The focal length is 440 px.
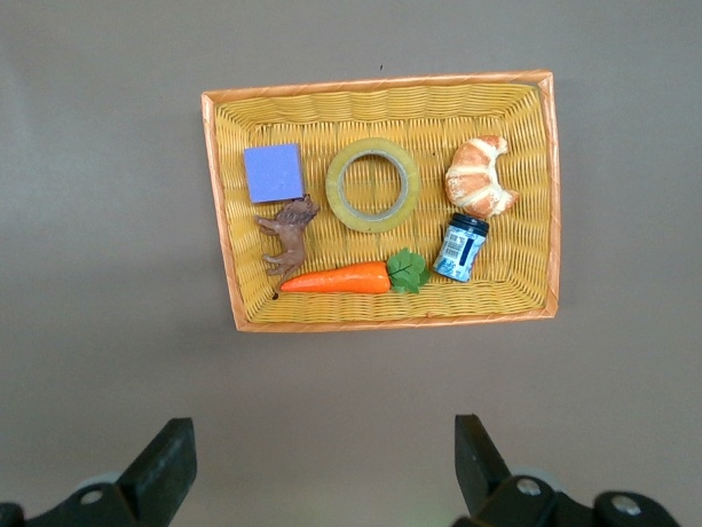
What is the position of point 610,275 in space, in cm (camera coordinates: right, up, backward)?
(34.6, -1.6, -58.3)

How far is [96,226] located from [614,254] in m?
0.687

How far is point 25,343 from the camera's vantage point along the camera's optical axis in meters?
0.618

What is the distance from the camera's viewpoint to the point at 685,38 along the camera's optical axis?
531 mm

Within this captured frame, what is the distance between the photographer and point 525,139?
523 mm

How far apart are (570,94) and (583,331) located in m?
0.311

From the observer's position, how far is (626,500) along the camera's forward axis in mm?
95

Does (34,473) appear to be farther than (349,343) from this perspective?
Yes

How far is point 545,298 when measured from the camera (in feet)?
1.754

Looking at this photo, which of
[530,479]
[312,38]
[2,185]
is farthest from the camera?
[2,185]

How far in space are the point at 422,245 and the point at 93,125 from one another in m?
0.451

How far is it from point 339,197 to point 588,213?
325 mm

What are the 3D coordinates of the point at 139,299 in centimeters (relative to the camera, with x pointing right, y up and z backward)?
(-28.9, -4.9, -60.4)

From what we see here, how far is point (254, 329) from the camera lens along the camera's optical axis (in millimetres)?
543

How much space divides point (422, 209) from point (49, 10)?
0.523 metres

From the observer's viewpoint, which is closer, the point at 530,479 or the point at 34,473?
the point at 530,479

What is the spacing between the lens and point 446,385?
614 millimetres

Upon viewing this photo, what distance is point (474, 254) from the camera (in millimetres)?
540

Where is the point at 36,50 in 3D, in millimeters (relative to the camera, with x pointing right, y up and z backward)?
(-395, 266, -553)

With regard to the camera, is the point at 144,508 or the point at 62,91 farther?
the point at 62,91

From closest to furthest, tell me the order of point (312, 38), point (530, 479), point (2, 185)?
point (530, 479), point (312, 38), point (2, 185)

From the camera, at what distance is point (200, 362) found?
0.616 metres

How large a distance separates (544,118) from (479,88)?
0.081 metres
